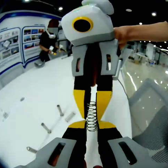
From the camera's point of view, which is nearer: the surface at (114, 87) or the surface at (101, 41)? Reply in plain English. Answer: Of the surface at (114, 87) and the surface at (101, 41), the camera is closer to the surface at (101, 41).
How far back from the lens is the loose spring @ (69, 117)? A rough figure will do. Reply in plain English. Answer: By my estimate, the loose spring @ (69, 117) is 26 cm from the camera.
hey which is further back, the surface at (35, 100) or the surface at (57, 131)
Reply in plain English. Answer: In this photo, of the surface at (35, 100) and the surface at (57, 131), the more distant one is the surface at (35, 100).
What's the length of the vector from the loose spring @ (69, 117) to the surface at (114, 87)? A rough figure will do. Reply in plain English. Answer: The distance separating the loose spring @ (69, 117) and the surface at (114, 87) is roughly 32 cm.
